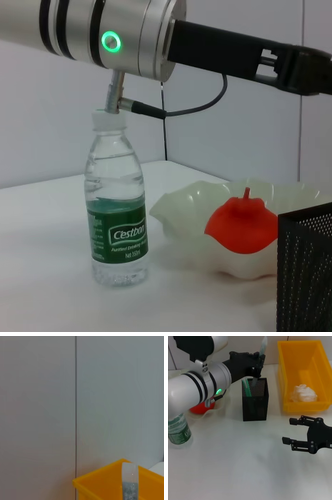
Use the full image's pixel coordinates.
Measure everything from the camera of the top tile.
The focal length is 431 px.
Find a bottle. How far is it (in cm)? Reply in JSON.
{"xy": [115, 214], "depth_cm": 41.4}
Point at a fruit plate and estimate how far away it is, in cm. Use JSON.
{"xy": [181, 214], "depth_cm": 53.9}
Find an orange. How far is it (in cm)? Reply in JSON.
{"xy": [241, 224], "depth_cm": 44.6}
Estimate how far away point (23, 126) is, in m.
0.817
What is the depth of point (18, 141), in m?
0.821
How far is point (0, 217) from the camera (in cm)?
66.2
